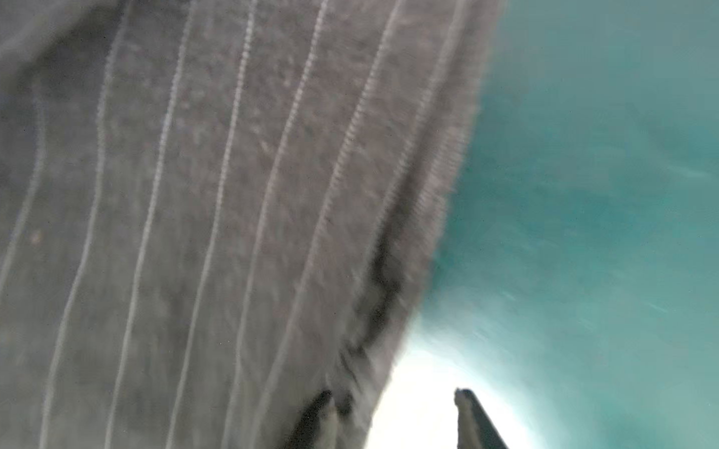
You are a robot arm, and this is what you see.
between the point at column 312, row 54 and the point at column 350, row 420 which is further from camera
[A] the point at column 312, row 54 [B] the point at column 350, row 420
[B]
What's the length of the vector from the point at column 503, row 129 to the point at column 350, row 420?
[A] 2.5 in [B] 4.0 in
[B]
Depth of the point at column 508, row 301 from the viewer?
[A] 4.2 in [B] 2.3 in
[A]
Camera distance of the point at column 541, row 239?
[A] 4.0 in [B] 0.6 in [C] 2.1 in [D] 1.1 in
[A]
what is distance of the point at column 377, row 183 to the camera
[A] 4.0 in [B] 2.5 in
[A]
